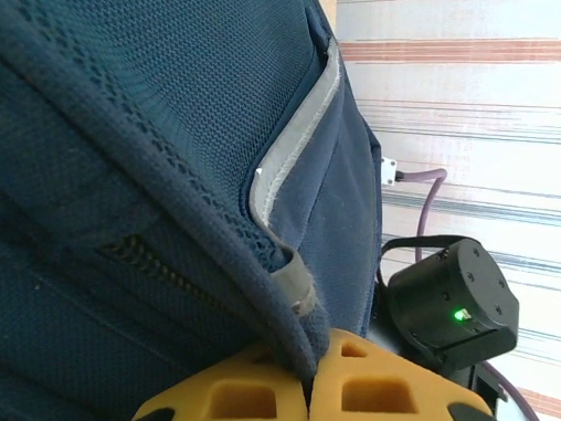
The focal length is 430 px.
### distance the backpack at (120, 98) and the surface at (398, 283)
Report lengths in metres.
Straight line: 0.250 m.

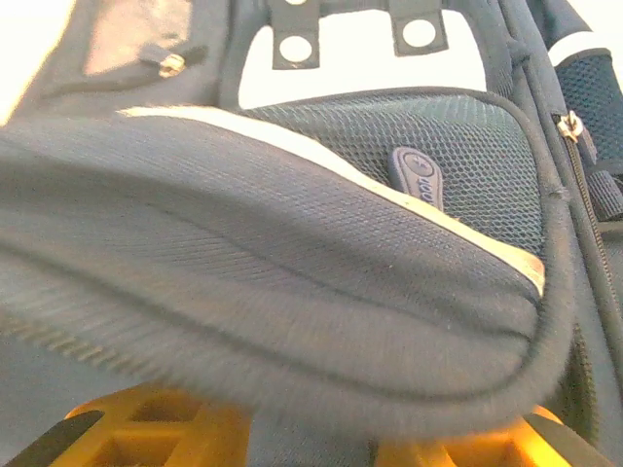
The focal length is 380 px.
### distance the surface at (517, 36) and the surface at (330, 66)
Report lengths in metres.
Straight line: 0.087 m.

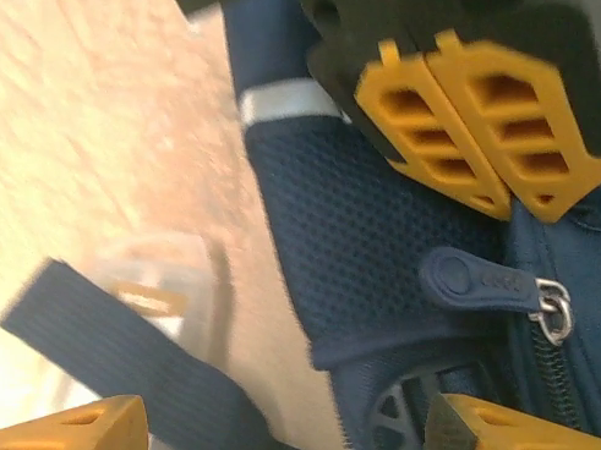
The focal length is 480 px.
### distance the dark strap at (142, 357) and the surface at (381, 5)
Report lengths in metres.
Straight line: 0.105 m.

